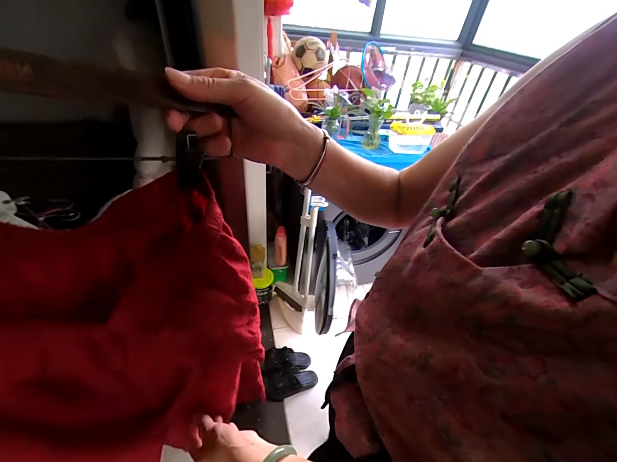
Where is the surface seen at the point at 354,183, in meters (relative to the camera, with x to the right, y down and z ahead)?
(0.057, -0.059, 0.340)

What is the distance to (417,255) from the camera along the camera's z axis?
25.6 centimetres

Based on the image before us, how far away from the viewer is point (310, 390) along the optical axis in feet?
4.03

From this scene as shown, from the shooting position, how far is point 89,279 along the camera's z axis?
0.847ft

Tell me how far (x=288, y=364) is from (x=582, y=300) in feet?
4.11

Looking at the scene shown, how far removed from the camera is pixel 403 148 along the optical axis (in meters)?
1.24

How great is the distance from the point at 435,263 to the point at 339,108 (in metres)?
1.11

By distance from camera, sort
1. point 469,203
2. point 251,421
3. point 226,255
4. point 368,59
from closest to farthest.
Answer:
point 469,203
point 226,255
point 251,421
point 368,59

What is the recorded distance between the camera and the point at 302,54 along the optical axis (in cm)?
150.0

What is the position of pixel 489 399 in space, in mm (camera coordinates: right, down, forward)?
(112, 104, 170)

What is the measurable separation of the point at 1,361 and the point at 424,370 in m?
0.34

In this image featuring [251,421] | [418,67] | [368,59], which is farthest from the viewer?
[418,67]

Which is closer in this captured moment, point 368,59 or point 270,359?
point 270,359

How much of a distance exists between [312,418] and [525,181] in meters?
1.28

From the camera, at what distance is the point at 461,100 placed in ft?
6.24

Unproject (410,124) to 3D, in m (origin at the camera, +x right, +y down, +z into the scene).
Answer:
(0.457, -0.479, 1.237)

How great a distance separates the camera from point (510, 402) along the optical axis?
160 millimetres

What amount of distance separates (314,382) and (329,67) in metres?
1.67

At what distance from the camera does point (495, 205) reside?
0.700ft

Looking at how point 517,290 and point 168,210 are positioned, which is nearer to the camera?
point 517,290

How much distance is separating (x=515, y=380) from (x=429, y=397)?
0.207ft

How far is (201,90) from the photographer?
22.2 cm

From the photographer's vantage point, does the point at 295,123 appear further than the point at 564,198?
Yes
